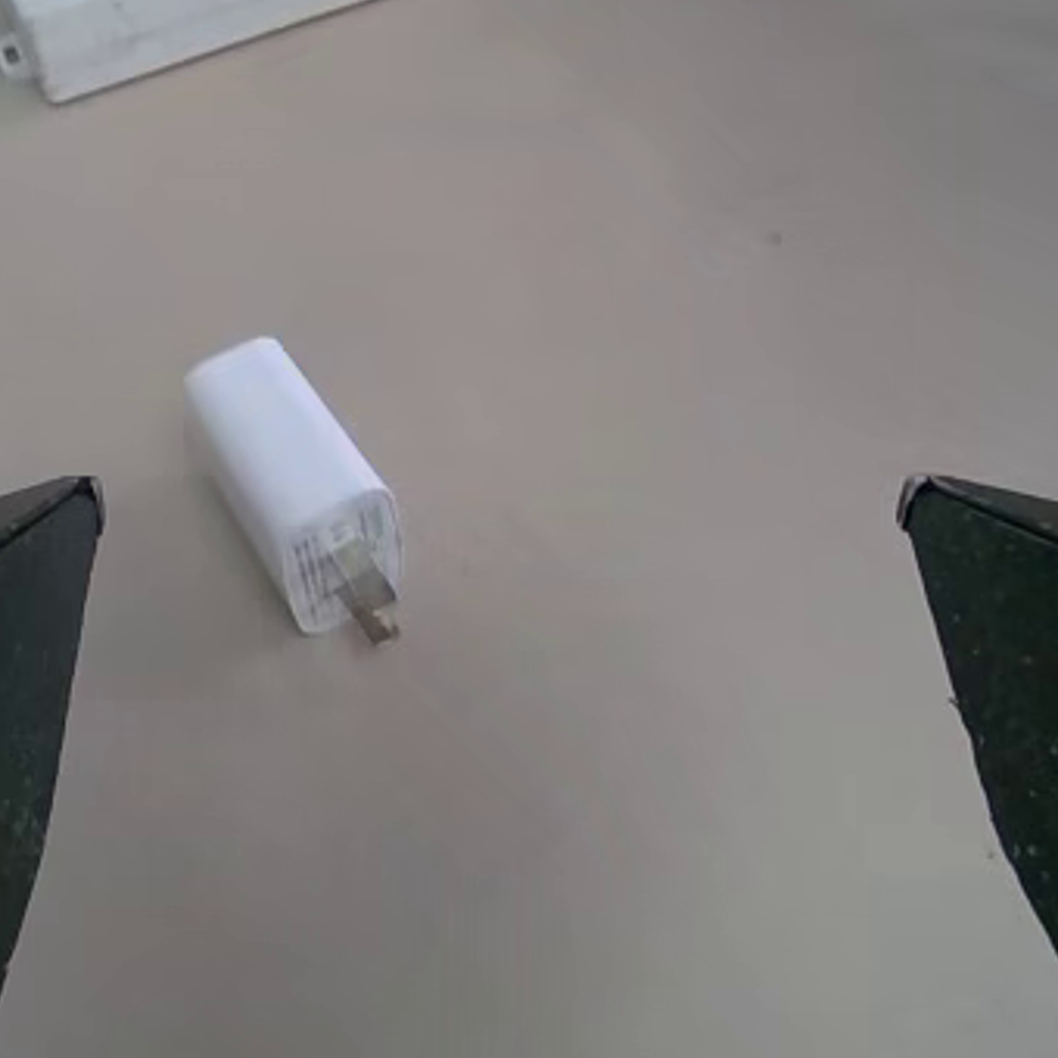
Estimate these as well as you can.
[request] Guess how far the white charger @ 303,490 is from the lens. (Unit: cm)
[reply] 21.4 centimeters
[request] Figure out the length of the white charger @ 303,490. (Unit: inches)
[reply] 2.5 inches
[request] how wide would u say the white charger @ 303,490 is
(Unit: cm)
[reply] 2.5 centimeters
